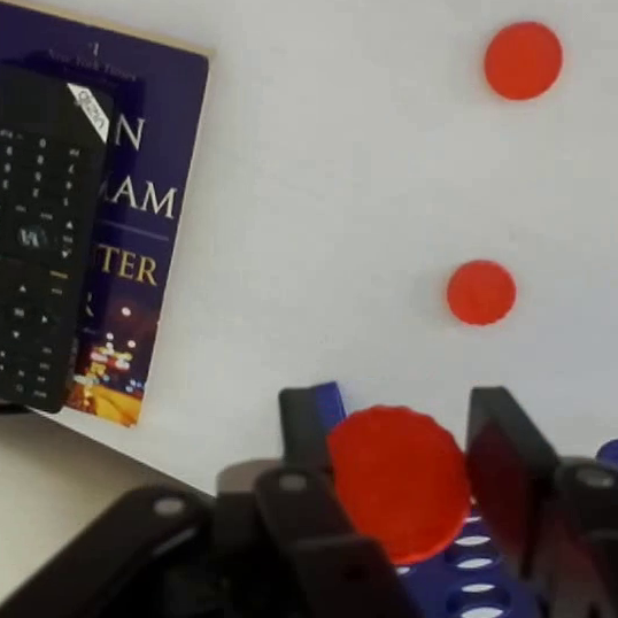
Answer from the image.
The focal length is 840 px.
A horizontal line sweeps down the photo from the top edge. Which of the orange-red circle seen at [398, 458] or the orange circle seen at [525, 51] does it touch first? -> the orange circle
If the robot grabbed the orange-red circle seen at [398, 458] when it meant to grab the orange circle seen at [525, 51], did it err to the right or left? -> left
Which way should I push the orange-red circle seen at [398, 458] to get it farther from the orange circle seen at [525, 51]: right or left, from the camera's view? -> left
